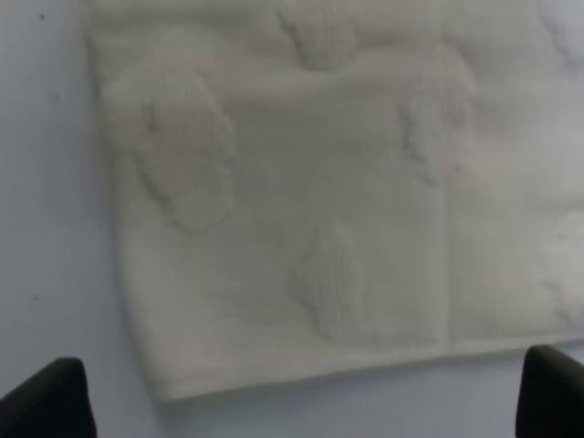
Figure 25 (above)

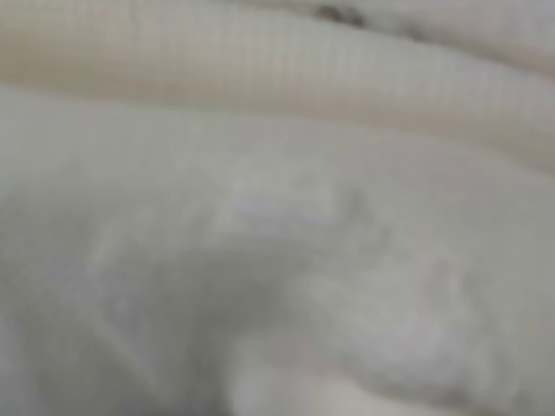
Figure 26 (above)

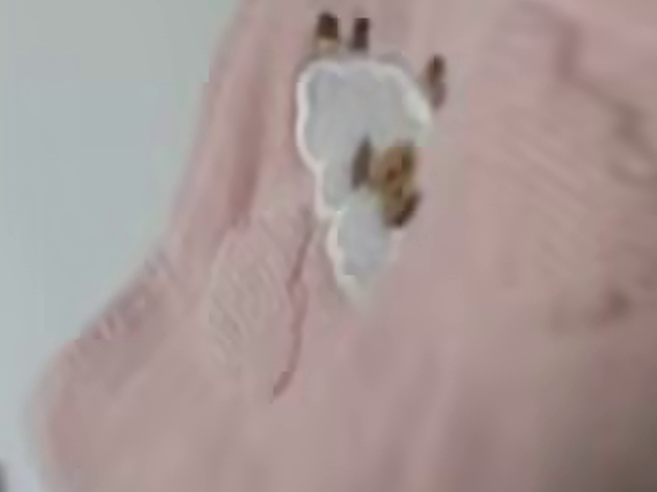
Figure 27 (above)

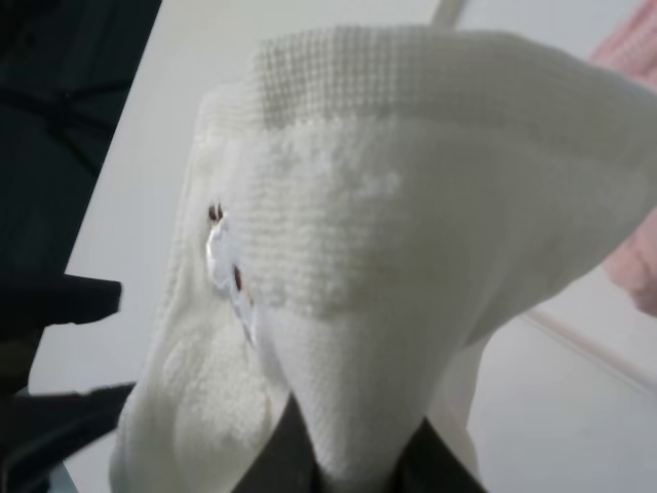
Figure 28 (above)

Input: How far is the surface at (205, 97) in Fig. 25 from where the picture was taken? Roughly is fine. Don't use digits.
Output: nineteen centimetres
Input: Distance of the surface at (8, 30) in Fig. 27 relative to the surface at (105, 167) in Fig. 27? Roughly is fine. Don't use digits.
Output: five centimetres
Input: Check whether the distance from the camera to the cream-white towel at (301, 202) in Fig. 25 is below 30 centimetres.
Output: yep
